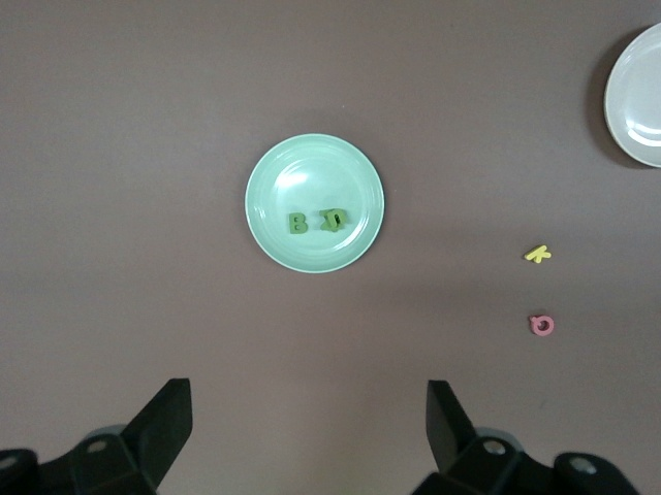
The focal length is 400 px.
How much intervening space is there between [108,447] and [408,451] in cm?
65.5

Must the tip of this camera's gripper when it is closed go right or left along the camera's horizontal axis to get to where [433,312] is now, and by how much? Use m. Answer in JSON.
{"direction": "right", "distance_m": 0.166}

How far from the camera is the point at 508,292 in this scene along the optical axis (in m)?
0.621

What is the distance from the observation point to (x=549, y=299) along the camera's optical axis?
62.2 cm

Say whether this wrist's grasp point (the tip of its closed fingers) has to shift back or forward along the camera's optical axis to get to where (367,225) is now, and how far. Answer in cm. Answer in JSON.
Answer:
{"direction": "forward", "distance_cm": 43.0}

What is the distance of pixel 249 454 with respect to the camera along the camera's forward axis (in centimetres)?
66.9

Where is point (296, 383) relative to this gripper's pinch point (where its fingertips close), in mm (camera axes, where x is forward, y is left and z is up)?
(484, 49, -151)

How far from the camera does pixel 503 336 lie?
63.3 centimetres

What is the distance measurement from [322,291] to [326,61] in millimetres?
338

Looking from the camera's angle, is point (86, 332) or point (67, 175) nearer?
point (67, 175)

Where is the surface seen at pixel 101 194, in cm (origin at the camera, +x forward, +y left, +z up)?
(60.0, 35.0, 8.7)

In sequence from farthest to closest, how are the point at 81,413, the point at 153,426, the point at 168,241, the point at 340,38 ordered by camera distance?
the point at 81,413
the point at 168,241
the point at 340,38
the point at 153,426

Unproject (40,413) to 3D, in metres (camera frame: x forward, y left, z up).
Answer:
(0.658, 0.486, -0.268)

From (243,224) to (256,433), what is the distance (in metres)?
0.349

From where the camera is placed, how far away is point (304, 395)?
0.651m

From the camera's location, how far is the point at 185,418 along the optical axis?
0.147 meters

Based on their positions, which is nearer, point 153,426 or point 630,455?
point 153,426

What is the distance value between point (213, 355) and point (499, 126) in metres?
0.561

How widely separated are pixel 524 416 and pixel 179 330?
57.8 cm

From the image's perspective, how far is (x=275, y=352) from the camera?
0.640 metres

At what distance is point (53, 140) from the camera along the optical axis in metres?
0.588

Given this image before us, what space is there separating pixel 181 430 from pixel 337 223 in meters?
0.457

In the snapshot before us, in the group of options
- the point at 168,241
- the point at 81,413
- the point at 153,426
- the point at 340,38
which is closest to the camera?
the point at 153,426

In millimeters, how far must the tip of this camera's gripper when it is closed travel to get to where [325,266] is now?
435

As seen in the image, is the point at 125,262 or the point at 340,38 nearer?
the point at 340,38

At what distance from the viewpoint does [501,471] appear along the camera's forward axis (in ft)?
0.311

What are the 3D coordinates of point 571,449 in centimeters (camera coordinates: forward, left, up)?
(66.3, -39.8, -33.0)
